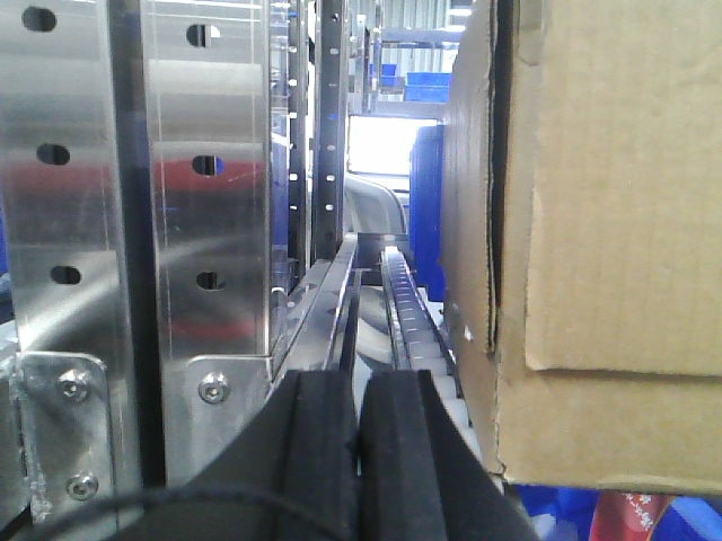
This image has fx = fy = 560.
The range from the camera to point (133, 204) is 232 mm.
Point (276, 222) appears at a camera distance of 242 mm.
Going straight from point (218, 18) to point (262, 372) covers 144 mm.
In this image, the depth of point (76, 79) is roughly 211 mm.
